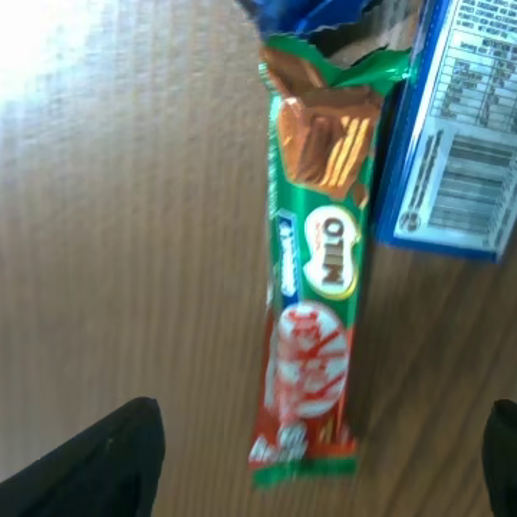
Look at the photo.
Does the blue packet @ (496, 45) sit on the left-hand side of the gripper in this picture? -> No
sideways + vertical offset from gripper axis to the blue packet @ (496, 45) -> Right by 1.7 in; up by 2.7 in
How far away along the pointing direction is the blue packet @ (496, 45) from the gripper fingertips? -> 2.0 in
